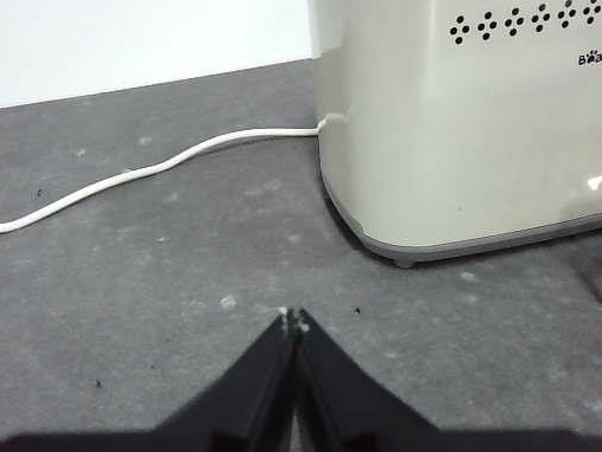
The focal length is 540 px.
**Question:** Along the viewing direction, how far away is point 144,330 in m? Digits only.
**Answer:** 0.321

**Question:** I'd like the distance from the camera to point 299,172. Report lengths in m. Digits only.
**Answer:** 0.472

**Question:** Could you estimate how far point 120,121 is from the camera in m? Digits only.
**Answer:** 0.635

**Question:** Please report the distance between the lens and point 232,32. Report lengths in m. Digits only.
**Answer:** 0.748

